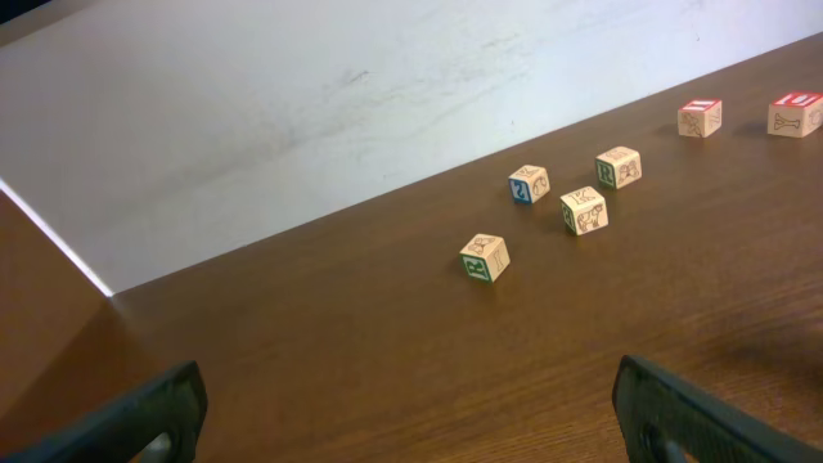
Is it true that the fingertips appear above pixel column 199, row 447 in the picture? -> yes
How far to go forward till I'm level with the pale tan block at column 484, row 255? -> 9.8 in
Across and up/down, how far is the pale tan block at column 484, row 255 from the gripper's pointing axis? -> right 2.5 in, down 4.2 in
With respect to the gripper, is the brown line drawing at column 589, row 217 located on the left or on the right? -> right
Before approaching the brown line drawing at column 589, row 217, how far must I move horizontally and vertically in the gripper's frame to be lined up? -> right 6.4 in, down 3.3 in
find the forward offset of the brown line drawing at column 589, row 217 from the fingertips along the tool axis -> 10.9 in
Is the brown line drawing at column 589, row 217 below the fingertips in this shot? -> no
